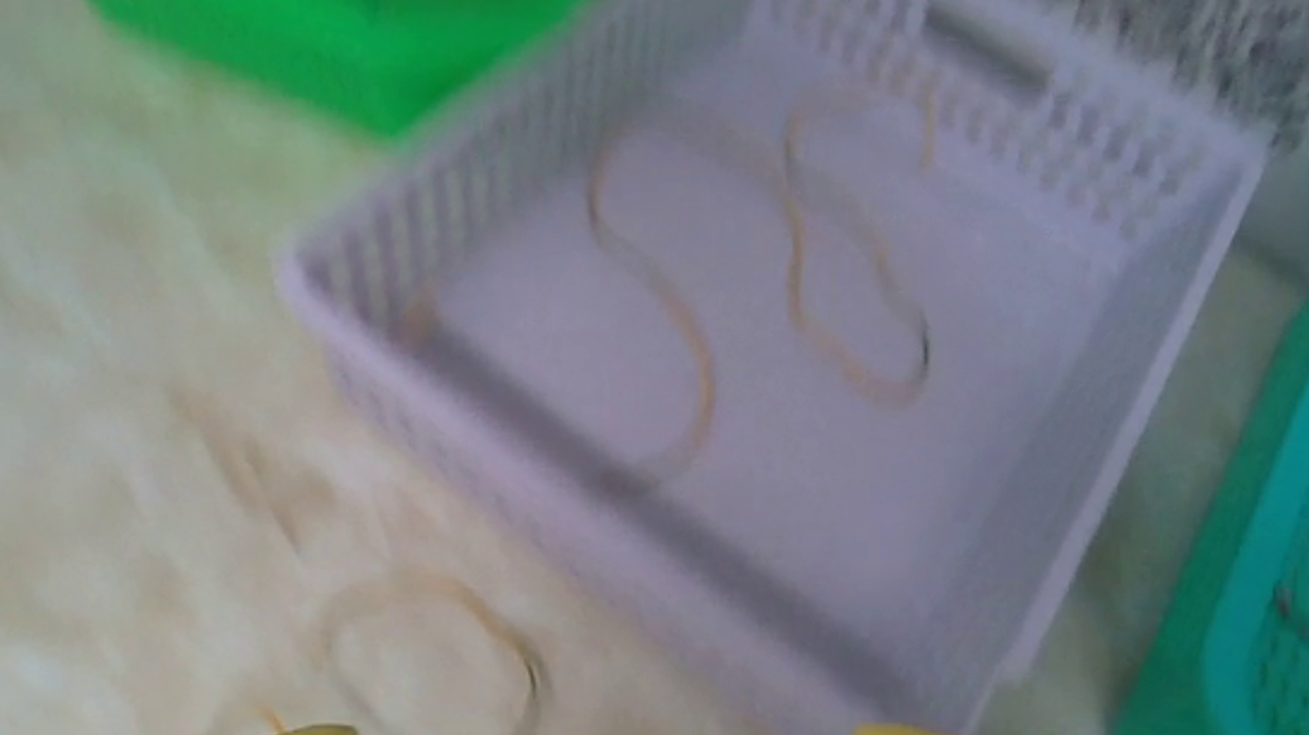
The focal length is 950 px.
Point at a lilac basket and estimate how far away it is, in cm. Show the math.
Location: (858, 560)
Edges: (526, 58), (1105, 503)
Size in pixels = sqrt((1105 - 526)^2 + (503 - 58)^2) = 730 px
True size: about 25.5 cm
Depth = focal length * true size / size in pixels = 950 * 25.5 / 730 = 33.2 cm
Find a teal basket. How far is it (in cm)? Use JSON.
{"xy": [1242, 724], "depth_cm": 24.6}
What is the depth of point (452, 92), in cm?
36.7
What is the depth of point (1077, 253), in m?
0.467
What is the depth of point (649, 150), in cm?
45.3
